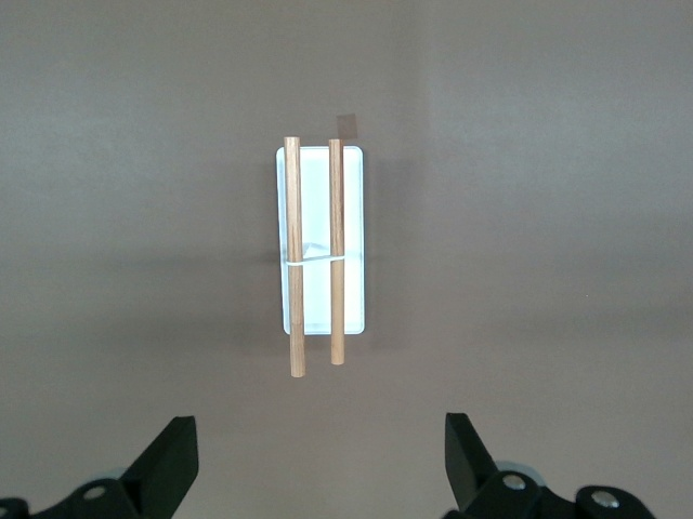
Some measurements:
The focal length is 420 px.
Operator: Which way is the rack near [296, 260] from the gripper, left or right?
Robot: Left
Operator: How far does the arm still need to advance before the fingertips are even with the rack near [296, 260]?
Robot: Around 23.3 cm
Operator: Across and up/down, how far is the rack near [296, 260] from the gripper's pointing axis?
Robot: 4.0 cm to the left / 4.6 cm up
